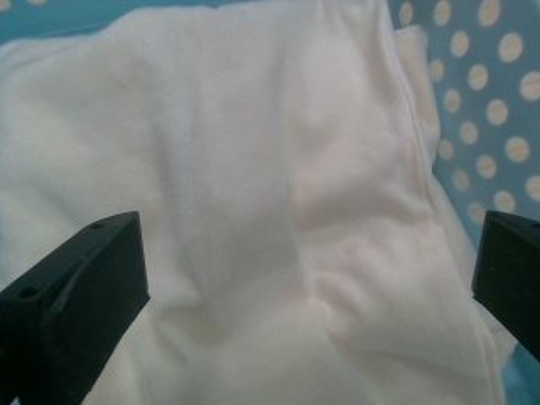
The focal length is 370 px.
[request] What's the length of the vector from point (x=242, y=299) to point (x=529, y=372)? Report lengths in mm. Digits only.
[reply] 122
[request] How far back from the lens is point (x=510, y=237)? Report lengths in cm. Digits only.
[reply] 7.9
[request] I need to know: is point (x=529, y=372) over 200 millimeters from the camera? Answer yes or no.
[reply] No
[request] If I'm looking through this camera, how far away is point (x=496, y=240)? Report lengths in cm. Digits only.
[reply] 8.3
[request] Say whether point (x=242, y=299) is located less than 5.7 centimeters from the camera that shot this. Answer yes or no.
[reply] No
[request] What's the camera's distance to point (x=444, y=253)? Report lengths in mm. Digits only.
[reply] 136
